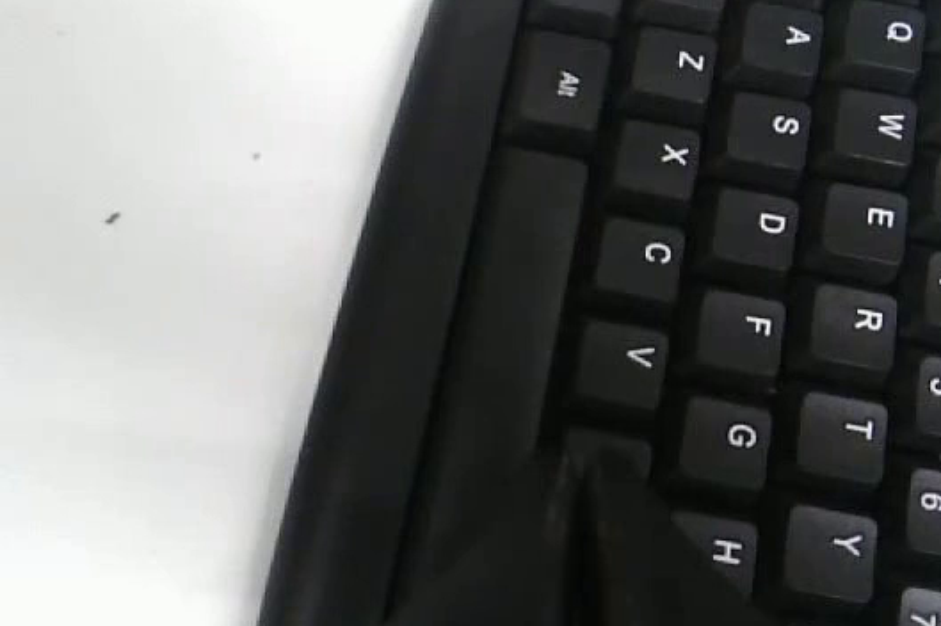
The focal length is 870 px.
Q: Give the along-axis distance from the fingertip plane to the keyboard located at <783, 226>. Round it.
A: 2 in
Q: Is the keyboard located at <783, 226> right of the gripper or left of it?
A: Right
